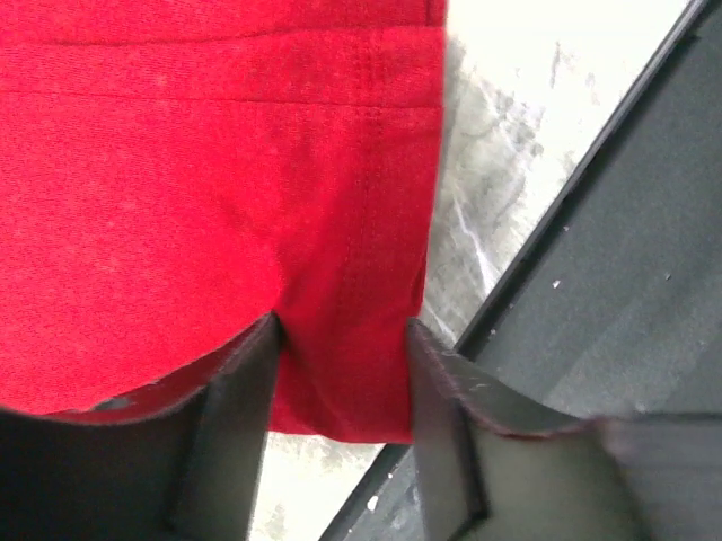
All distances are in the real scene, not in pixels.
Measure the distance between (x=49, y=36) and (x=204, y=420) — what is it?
5.27 inches

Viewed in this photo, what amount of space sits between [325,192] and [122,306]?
81mm

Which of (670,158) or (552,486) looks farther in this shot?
(670,158)

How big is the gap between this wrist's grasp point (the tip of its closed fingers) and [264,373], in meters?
0.035

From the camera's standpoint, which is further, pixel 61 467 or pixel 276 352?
pixel 276 352

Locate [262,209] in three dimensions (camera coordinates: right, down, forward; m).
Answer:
(-0.031, -0.021, 0.143)

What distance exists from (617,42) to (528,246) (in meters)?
0.067

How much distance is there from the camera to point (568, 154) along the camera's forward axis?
0.140 metres

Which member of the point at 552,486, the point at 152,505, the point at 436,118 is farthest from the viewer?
the point at 436,118

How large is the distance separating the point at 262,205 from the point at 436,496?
98 millimetres

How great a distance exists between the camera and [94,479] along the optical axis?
52 millimetres

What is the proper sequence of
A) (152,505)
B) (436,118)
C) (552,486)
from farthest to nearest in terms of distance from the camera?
(436,118) → (152,505) → (552,486)

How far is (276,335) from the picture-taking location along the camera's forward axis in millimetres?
141

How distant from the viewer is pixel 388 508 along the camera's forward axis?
168 millimetres

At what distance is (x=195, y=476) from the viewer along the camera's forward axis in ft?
0.243

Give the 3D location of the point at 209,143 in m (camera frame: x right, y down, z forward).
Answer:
(-0.048, -0.041, 0.140)

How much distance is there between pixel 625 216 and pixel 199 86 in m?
0.142

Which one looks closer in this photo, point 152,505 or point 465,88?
point 152,505

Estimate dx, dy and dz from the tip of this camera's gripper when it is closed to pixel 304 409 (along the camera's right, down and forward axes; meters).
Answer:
(-0.013, 0.030, 0.004)

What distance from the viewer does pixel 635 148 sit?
13.7 centimetres

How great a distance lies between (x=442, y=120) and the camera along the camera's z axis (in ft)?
0.448

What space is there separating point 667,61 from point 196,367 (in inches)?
6.25

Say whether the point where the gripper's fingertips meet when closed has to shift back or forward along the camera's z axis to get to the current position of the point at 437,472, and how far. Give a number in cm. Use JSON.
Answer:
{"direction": "back", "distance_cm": 6.3}

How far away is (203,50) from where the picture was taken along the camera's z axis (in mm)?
135

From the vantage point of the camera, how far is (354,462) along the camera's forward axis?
0.542 feet

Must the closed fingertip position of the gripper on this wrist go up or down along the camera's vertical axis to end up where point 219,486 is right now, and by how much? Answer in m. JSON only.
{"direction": "down", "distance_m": 0.025}

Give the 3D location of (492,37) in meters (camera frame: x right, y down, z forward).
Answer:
(0.041, -0.072, 0.133)
